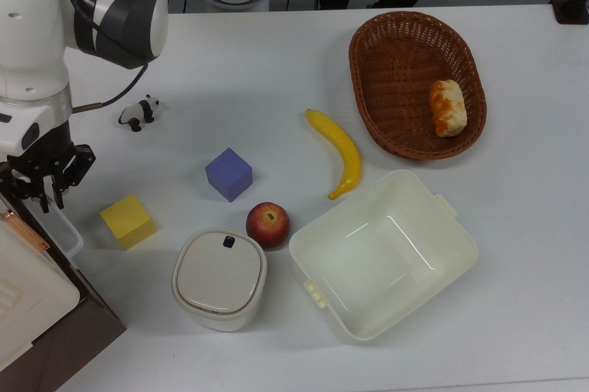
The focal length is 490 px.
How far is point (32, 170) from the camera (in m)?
0.644
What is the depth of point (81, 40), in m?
0.566
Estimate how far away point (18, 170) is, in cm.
64.1
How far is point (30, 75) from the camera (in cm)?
52.1
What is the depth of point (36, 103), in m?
0.545
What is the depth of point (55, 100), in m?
0.559
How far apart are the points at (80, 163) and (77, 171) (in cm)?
1.2
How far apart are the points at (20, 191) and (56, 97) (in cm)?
18.0
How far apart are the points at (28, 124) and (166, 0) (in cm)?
21.6
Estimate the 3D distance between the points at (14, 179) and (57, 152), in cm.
9.0
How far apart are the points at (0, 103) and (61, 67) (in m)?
0.077
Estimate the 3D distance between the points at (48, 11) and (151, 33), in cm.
11.1
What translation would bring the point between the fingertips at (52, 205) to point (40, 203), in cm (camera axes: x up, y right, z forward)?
0.4, -0.6, -2.5
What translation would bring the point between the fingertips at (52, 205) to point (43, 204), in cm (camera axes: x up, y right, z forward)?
0.2, -0.1, -2.6
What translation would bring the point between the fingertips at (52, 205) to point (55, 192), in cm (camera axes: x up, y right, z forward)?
2.0, 1.4, -1.9
